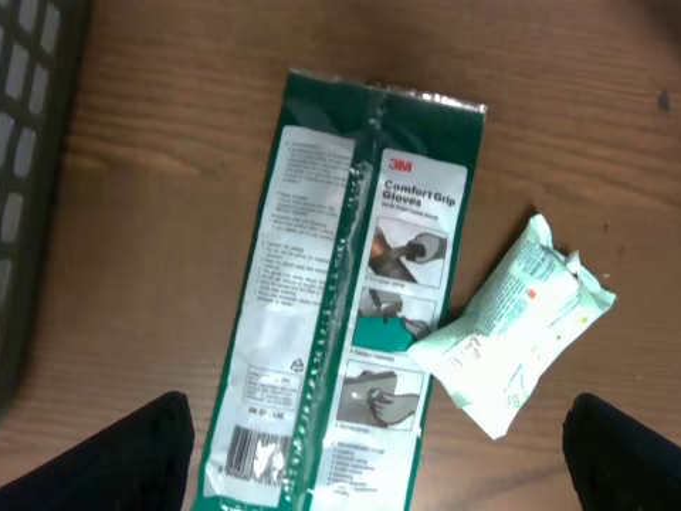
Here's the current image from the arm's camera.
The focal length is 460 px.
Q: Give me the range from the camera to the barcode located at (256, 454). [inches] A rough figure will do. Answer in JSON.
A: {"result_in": 11}
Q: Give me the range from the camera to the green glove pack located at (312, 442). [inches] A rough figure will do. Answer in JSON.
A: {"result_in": 11}
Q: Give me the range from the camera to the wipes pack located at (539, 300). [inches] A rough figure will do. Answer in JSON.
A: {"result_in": 11}
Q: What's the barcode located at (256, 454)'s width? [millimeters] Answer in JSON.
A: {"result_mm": 34}
